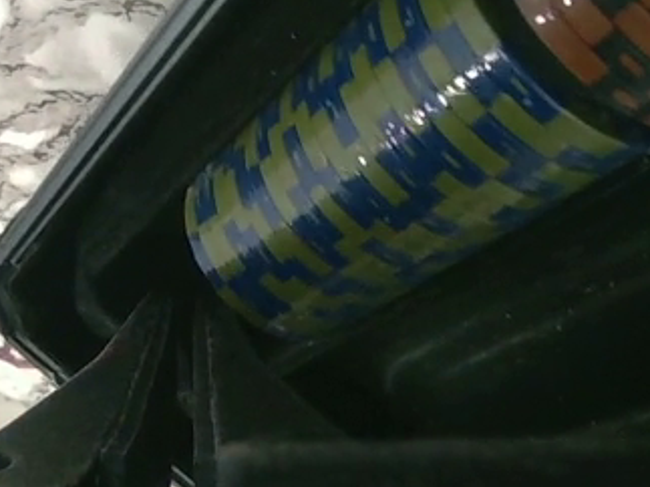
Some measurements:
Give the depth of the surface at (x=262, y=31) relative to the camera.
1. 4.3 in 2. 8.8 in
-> 1.
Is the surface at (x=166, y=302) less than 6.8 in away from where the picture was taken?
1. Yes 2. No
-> 1.
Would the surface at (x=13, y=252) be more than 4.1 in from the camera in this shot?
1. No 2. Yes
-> 2.
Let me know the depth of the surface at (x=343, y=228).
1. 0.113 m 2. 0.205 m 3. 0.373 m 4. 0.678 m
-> 1.
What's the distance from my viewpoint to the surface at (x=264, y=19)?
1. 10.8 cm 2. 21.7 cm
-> 1.
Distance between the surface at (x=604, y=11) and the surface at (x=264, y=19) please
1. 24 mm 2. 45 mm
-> 2.
